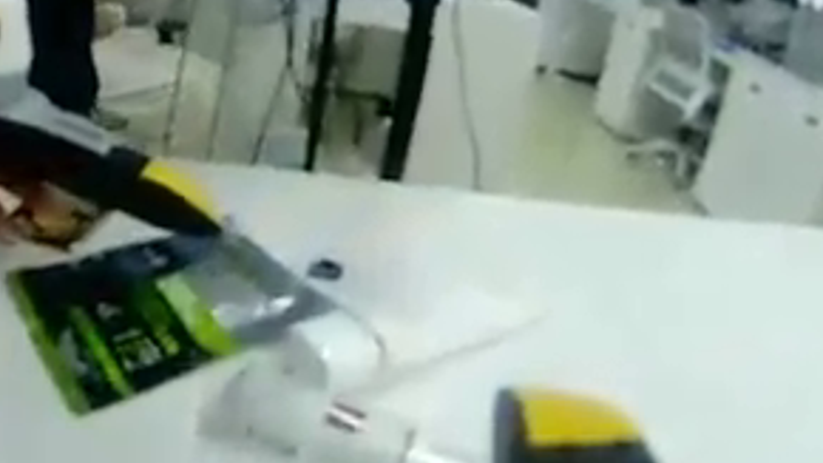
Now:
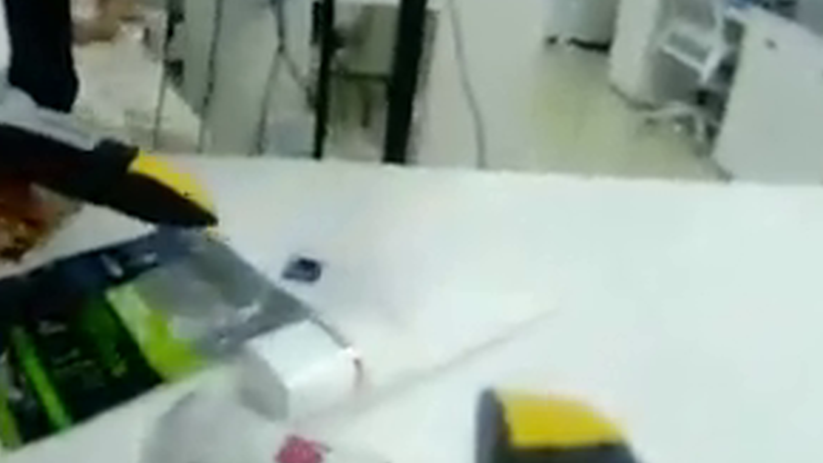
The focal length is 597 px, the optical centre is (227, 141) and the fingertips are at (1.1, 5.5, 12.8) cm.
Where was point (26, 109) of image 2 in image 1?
[43, 110]
